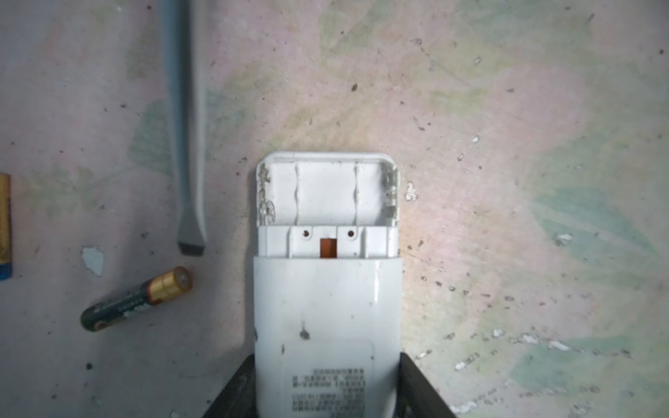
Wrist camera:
Which border of the image, right or left, is nearer to the black-and-gold AAA battery at (136, 299)?
A) left
B) right
A)
If you packed items into a bag while scanning the picture left to right, would the black-and-gold AAA battery at (136, 299) go in after the white plastic remote control?
A) yes
B) no
B)
